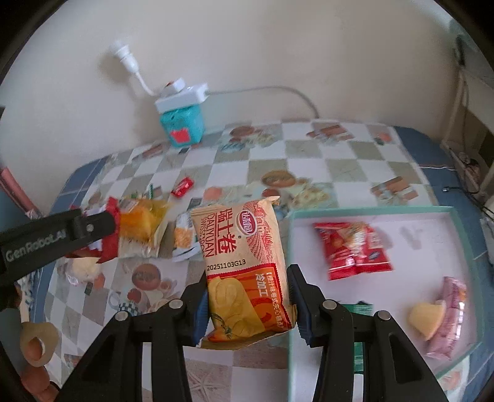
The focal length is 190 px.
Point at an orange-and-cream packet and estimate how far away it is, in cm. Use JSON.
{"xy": [251, 309], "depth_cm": 8.5}
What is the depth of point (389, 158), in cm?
29.0
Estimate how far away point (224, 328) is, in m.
0.08
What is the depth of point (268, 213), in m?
0.12
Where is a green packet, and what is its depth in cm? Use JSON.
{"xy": [364, 309], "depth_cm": 14.2}
